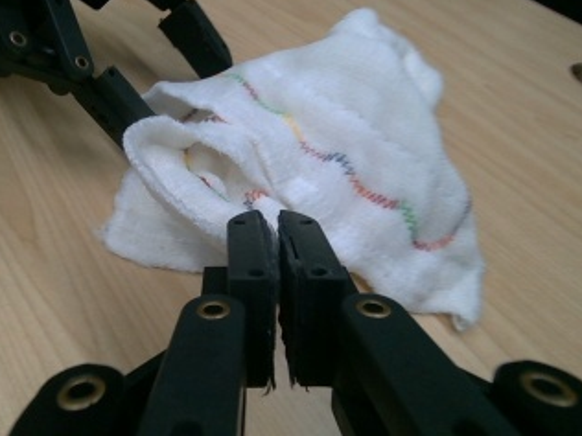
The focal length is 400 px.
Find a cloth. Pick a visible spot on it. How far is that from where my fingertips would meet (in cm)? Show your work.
Where the fingertips would meet: at (268, 245), depth ≈ 11.2 cm
Cloth: at (345, 133), depth ≈ 16.6 cm
Ahead = object depth - fingertip depth = 16.6 - 11.2 = 5.4 cm
Right of the fingertips ≈ 3.6 cm
Down from the fingertips ≈ -4.3 cm
Distance = √(ahead² + right² + down²) = √(5.4² + 3.6² + (-4.3)²) = 7.8 cm
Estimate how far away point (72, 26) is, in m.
0.15
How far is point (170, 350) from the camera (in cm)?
6.1
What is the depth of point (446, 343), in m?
0.15
